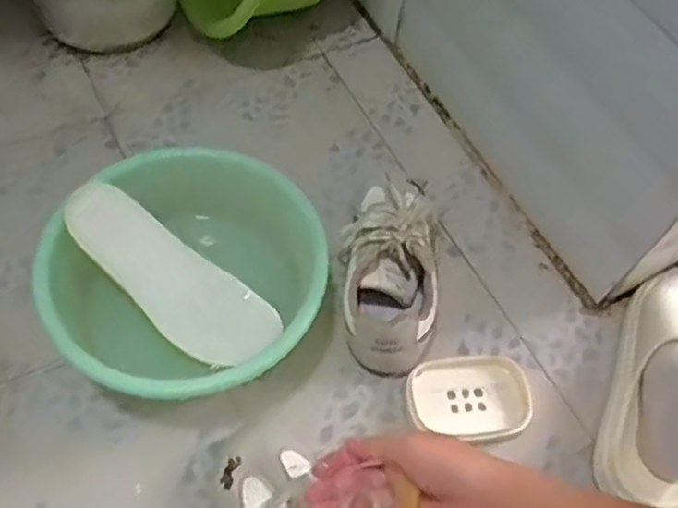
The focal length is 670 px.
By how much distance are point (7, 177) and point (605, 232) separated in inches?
26.14

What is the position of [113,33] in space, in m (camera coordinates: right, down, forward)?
(-0.287, -0.280, 0.855)

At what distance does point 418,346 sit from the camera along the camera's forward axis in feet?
2.091

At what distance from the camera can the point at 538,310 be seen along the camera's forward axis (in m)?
0.722

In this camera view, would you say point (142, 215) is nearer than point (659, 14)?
No

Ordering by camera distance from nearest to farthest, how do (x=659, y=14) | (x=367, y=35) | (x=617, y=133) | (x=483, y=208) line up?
(x=659, y=14) → (x=617, y=133) → (x=483, y=208) → (x=367, y=35)

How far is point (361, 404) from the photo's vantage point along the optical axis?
0.659 metres

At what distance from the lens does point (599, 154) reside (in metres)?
0.647

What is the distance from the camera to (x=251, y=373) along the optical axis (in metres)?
0.573

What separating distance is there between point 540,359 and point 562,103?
0.852 ft

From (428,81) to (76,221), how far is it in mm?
478

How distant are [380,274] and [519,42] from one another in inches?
10.77

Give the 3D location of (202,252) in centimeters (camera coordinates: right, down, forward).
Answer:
(-13.4, -0.1, 66.2)

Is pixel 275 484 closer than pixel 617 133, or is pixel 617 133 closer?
pixel 275 484

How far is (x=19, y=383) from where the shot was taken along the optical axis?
2.089ft

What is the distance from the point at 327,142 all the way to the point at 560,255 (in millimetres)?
303

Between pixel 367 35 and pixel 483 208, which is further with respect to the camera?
pixel 367 35

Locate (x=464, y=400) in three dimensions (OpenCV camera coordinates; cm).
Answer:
(12.3, 14.4, 66.2)

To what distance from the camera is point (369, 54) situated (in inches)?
35.95

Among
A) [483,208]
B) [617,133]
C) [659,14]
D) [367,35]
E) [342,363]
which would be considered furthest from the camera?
[367,35]

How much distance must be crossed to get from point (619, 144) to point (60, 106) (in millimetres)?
642

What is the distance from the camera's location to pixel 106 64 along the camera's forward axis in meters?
0.870

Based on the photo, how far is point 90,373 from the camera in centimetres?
54.5
